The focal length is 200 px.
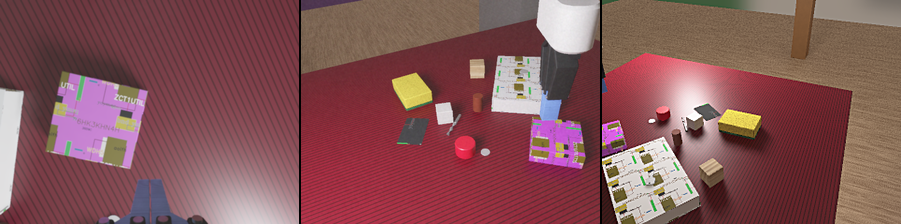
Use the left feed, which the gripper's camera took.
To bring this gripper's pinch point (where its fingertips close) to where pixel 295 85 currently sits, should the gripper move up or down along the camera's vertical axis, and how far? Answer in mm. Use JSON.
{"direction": "up", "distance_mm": 94}

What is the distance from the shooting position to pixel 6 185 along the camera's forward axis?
0.247 meters

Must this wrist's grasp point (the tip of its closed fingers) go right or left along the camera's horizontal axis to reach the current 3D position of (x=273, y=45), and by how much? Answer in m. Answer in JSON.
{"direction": "right", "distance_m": 0.161}

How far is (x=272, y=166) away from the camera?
270 mm

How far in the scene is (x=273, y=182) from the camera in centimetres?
27.1

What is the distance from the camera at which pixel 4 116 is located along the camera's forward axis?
0.225 metres

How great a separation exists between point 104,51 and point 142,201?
196 mm

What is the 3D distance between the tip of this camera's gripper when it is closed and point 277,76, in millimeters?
232

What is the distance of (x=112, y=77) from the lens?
25.4cm

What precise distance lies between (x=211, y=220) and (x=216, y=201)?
2.7 centimetres

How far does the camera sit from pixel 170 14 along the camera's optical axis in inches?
9.94

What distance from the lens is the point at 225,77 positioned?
260mm

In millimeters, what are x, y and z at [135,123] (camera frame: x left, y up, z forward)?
(16, -13, 227)

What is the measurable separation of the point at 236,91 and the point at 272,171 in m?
0.119

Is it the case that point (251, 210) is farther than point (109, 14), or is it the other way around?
point (251, 210)

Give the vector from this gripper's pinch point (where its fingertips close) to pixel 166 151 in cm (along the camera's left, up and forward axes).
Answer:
(-2.2, 0.7, 12.3)

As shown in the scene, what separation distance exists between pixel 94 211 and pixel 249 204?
0.208 m

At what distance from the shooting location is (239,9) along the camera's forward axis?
25.6cm

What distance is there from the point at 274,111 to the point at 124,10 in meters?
0.234

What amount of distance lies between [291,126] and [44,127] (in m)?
0.322

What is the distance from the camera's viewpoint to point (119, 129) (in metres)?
0.226

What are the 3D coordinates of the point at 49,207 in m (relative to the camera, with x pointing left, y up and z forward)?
(0.129, -0.124, 0.260)

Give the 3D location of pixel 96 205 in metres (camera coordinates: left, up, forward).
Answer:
(0.069, -0.122, 0.263)
